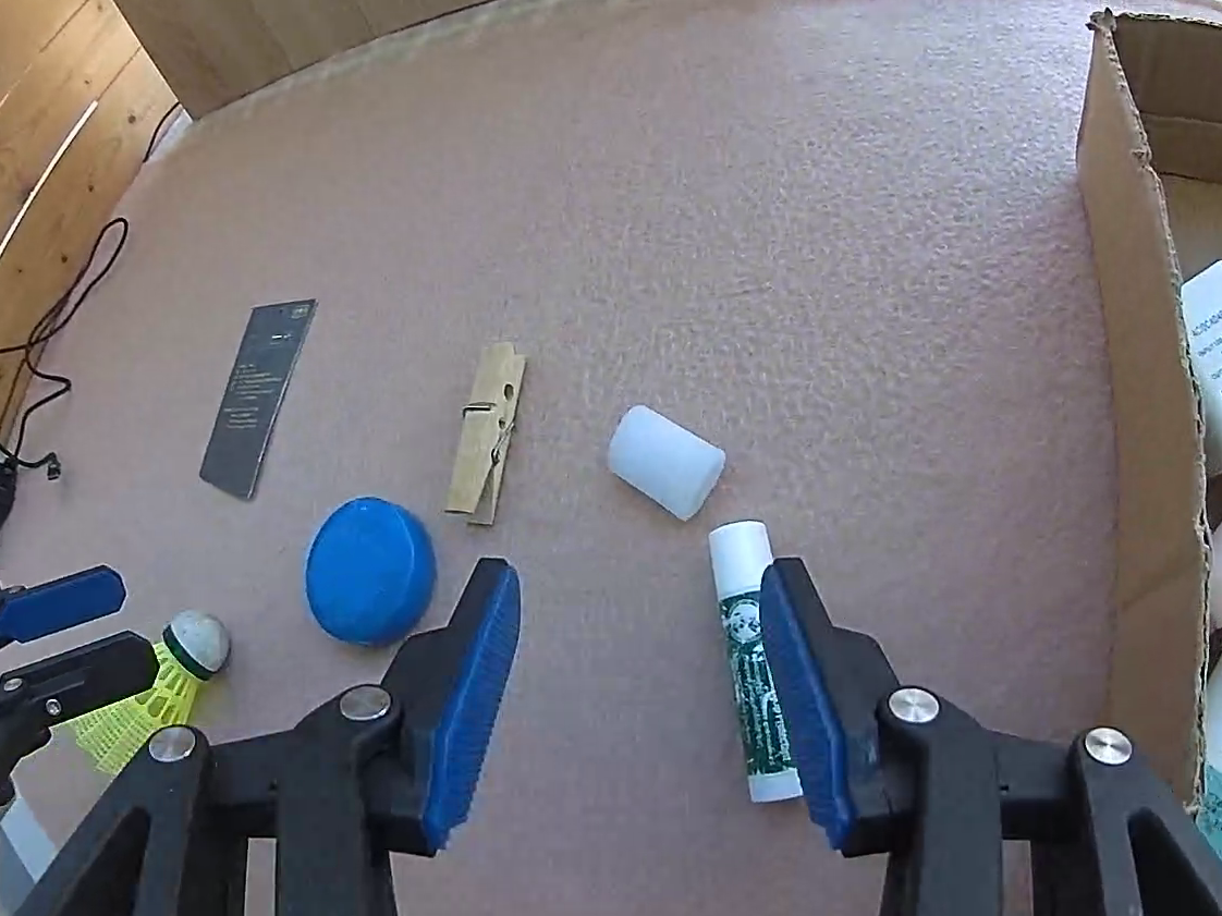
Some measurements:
Input: To crop this photo so the wooden clothespin near x=479, y=465 stays in but the white cap near x=740, y=549 is cut off, which side should I trim from, left or right?
Output: right
Input: Sweeping the white cap near x=740, y=549 closer to the wooden clothespin near x=479, y=465: fingers go on which side of the white cap near x=740, y=549, left or right, in the camera view?
Output: right
